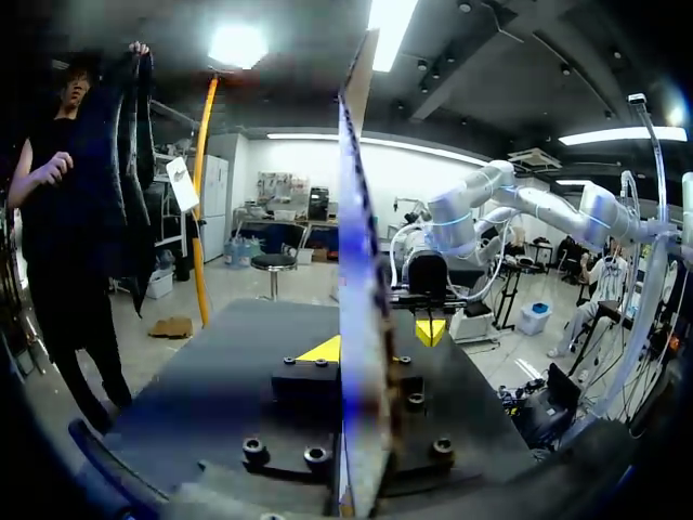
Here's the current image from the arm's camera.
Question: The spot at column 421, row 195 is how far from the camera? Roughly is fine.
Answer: 473 cm

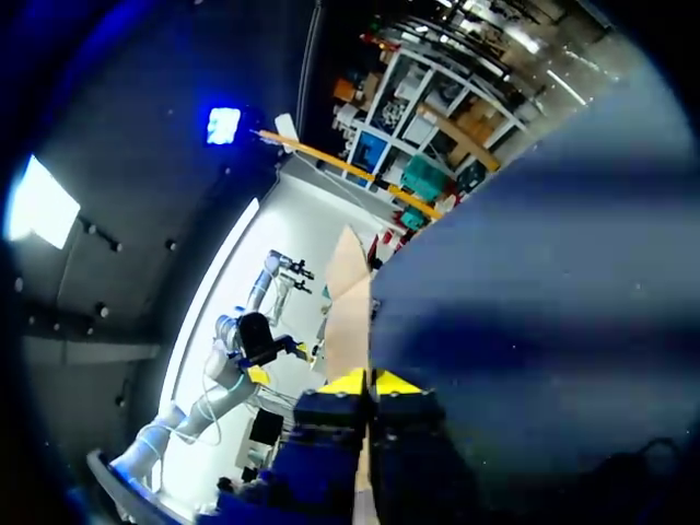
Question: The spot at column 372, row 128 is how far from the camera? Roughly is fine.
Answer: 232 cm

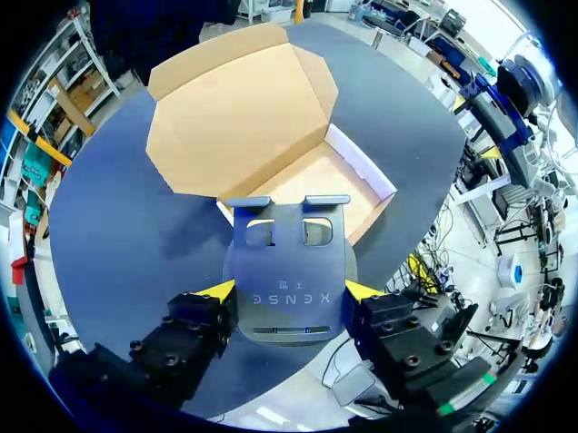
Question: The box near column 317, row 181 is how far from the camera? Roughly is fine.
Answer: 27 cm

